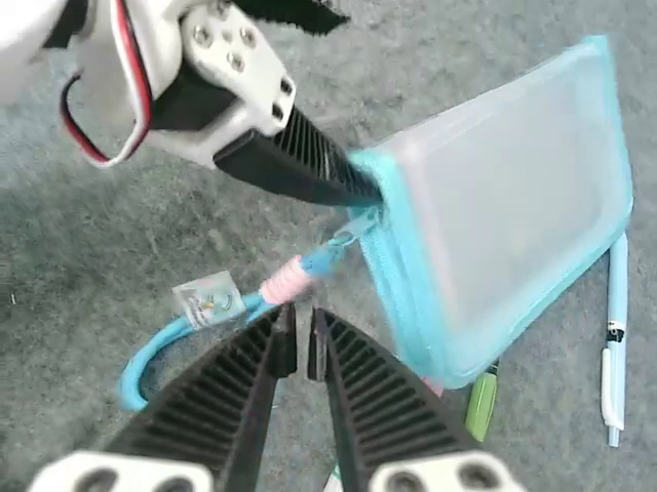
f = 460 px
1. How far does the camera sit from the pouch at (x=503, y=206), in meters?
0.227 meters
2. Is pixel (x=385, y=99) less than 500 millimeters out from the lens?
yep
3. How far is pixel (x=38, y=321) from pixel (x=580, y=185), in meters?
0.302 meters
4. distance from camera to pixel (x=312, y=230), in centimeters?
27.1 centimeters
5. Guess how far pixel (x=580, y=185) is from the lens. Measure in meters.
0.271 meters
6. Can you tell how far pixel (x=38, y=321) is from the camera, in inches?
9.1 inches
